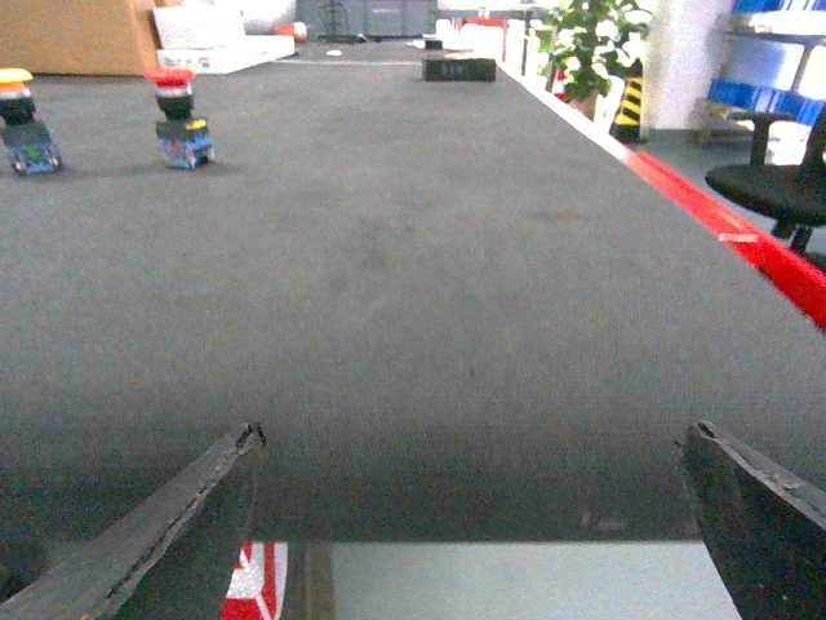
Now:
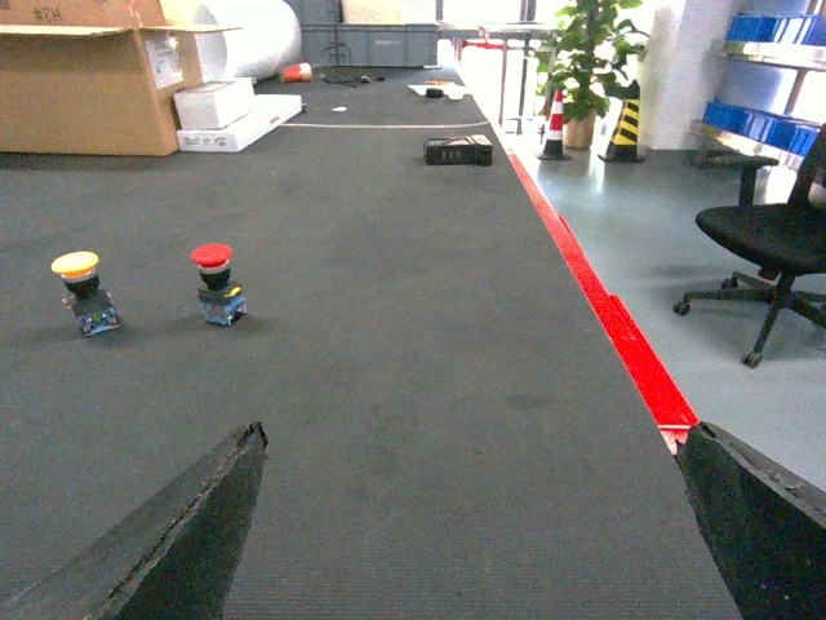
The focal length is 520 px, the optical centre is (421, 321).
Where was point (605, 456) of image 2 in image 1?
[654, 256]
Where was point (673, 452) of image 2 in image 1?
[737, 256]
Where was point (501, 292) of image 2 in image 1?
[511, 153]
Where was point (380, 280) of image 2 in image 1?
[372, 145]
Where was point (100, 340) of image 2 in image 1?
[35, 177]
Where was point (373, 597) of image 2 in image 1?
[352, 367]
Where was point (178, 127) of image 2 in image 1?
[158, 46]
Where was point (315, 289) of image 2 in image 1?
[297, 149]
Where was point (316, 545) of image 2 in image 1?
[277, 322]
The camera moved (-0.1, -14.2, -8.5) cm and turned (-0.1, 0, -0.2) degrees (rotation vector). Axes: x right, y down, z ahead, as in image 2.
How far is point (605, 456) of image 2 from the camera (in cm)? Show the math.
Match in image 1: (654, 256)
Lens distortion: small
Corrected for the turn = (654, 256) rotated by (0.1, 0, 0.2) degrees = (654, 256)
Parallax in y = 256 - 456 = -200 px
Pixels from centre = 256 - 321 = -65 px
Depth = (focal length · move down - pixels from centre · move ahead) / parallax = (520 · (-14.2) - (-65) · (-8.5)) / (-200) = (-7384 - 552.5) / (-200) = -7936.5 / (-200) = 39.7 cm
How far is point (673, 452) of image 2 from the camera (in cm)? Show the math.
Match in image 1: (737, 256)
Lens distortion: small
Corrected for the turn = (737, 256) rotated by (0.1, 0, 0.2) degrees = (737, 256)
Parallax in y = 256 - 452 = -196 px
Pixels from centre = 256 - 321 = -65 px
Depth = (focal length · move down - pixels from centre · move ahead) / parallax = (520 · (-14.2) - (-65) · (-8.5)) / (-196) = (-7384 - 552.5) / (-196) = -7936.5 / (-196) = 40.5 cm
